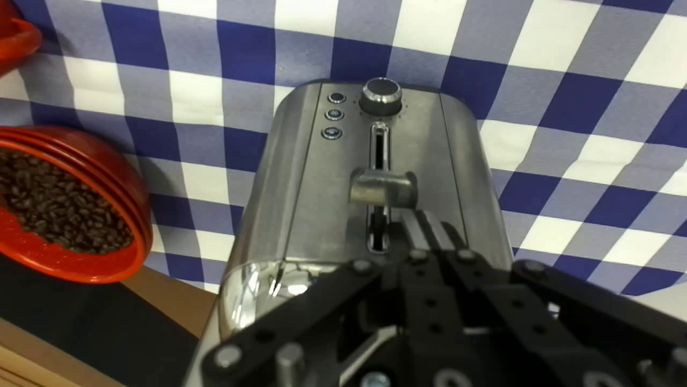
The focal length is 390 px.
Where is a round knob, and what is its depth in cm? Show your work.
Position in the image: (380, 98)
Endpoints: (361, 97), (401, 97)
Size in pixels = 401 - 361 = 40 px
True size ≈ 2.4 cm
Depth = focal length * true size / size in pixels = 390 * 2.4 / 40 = 23.4 cm
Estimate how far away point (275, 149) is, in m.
0.24
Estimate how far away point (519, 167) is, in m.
0.32
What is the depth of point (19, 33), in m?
0.28
